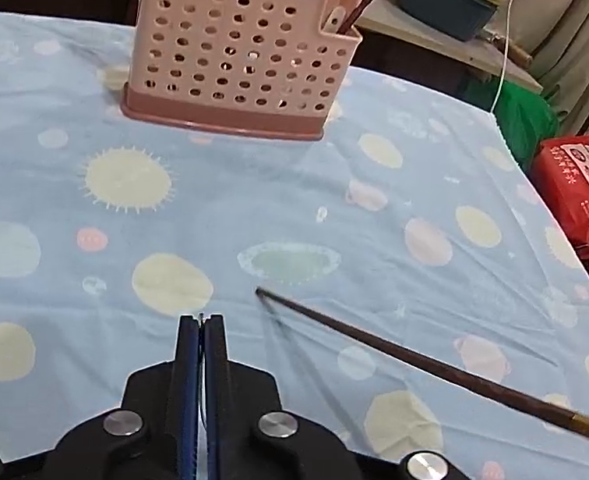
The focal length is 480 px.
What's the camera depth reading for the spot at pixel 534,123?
1037 mm
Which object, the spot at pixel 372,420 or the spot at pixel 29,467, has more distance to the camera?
The spot at pixel 372,420
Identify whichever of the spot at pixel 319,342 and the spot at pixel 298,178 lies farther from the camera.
The spot at pixel 298,178
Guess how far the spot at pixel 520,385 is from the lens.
317 mm
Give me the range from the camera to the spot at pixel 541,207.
521 mm
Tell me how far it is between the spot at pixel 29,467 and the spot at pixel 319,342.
228 mm
